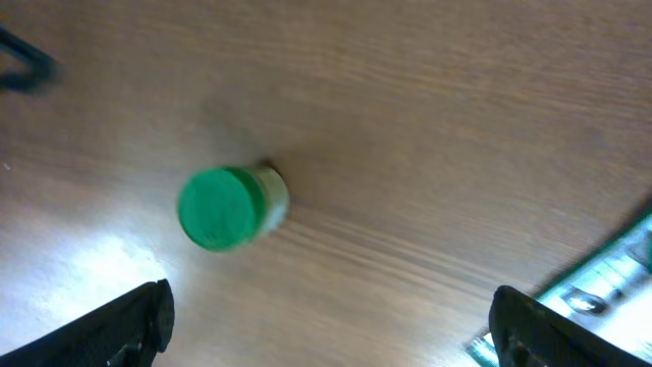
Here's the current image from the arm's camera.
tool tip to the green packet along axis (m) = 0.133
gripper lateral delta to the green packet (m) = 0.221 right
